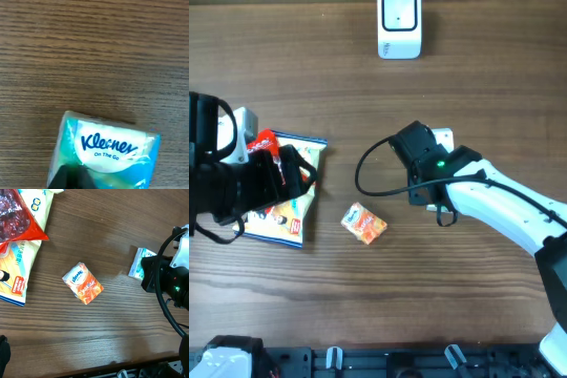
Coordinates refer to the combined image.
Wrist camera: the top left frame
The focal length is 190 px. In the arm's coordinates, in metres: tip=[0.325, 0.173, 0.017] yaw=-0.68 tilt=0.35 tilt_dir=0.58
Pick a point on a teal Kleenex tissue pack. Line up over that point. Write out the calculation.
Teal Kleenex tissue pack: at (107, 160)
Going straight down, the gripper lands at: (67, 154)
Error right in the picture ≈ 0.017 m
Error up in the picture ≈ 0.007 m (measured in the arm's xy plane; from this camera angle, the point appears below the landing spot)
Picture right, in the arm's axes = (cos(yaw), sin(yaw)) = (cos(-0.68), sin(-0.68)) = (0.778, -0.629)
Picture up, in the arm's axes = (-sin(yaw), cos(yaw)) = (0.629, 0.778)
Move = error right · picture right + error up · picture up = 0.017 · (0.778, -0.629) + 0.007 · (0.629, 0.778) = (0.018, -0.005) m
Target = tip + move = (0.325, 0.173) + (0.018, -0.005) = (0.343, 0.168) m
Length of the move = √(0.018² + (-0.005)²) = 0.019 m
Lined up before the move (within 0.02 m)? 0.019 < 0.02, so yes
